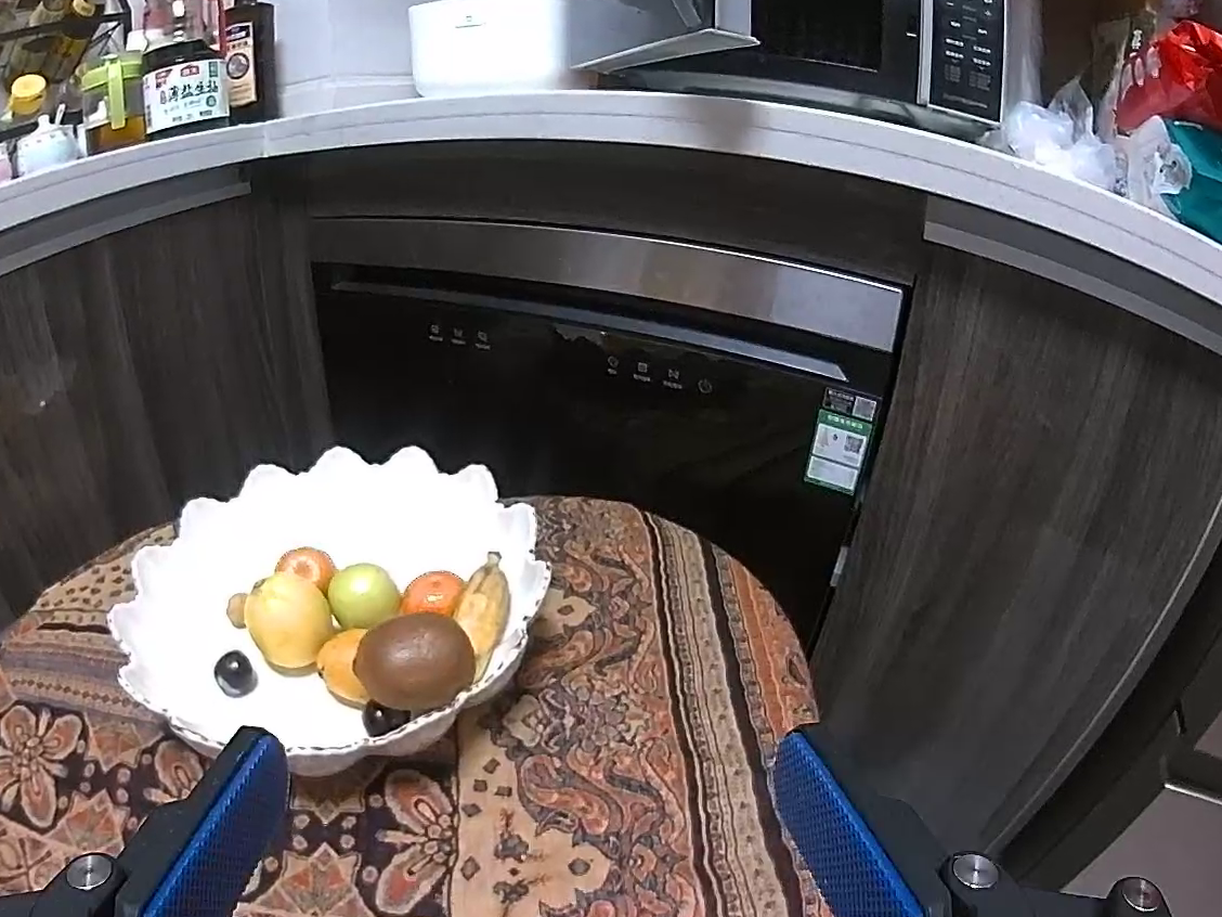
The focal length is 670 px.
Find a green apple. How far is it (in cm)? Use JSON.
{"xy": [360, 592], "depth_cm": 41.4}
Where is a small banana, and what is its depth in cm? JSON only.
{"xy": [486, 617], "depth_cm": 39.7}
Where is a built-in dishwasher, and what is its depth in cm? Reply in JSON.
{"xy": [703, 386], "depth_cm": 52.7}
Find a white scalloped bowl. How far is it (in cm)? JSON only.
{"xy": [402, 514], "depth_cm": 50.5}
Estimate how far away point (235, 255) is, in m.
0.626
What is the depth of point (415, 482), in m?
0.505
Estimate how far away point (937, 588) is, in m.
0.504
